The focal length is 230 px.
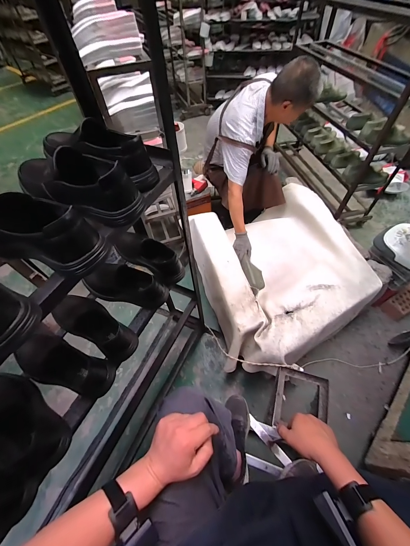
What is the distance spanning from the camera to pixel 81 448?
104.6 centimetres

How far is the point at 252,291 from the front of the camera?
1.053m

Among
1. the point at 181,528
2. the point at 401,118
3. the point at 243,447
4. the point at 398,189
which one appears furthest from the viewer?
the point at 401,118

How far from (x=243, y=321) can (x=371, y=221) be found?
52.70 inches

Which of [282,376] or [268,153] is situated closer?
[282,376]

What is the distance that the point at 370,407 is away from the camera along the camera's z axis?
105.3 centimetres

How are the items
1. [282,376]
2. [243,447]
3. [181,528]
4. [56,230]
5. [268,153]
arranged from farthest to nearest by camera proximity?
1. [268,153]
2. [282,376]
3. [243,447]
4. [181,528]
5. [56,230]

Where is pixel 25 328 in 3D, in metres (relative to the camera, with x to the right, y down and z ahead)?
(-0.220, 0.068, 0.279)

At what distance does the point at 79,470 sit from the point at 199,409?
837 millimetres

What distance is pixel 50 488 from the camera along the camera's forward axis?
0.961 meters

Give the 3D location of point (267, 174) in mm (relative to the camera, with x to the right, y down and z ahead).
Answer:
(367, -574, 1329)

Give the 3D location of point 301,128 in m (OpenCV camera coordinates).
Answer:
(0.721, -1.082, 1.701)

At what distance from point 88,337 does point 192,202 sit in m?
1.112

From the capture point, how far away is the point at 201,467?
0.379 metres

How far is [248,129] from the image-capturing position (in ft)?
3.601

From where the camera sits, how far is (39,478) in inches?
16.81

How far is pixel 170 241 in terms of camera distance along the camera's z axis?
1509 millimetres

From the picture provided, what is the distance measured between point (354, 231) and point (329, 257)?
72.8 cm

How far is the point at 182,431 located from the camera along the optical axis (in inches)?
15.31

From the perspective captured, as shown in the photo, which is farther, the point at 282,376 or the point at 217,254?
the point at 217,254

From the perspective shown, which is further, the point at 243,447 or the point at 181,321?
the point at 181,321

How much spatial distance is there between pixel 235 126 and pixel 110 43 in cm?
59.1

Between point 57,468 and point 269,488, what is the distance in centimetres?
94.7
